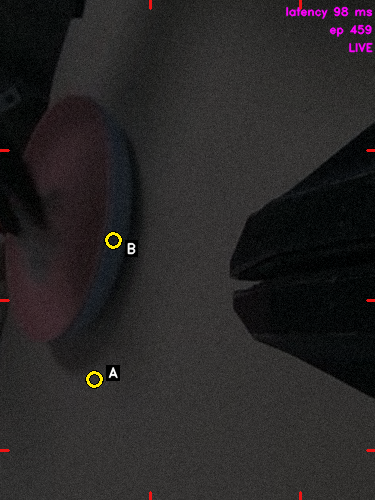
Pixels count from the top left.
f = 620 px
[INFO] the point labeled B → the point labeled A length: 0.104 metres
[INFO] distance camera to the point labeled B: 0.404 metres
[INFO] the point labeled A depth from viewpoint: 0.434 metres
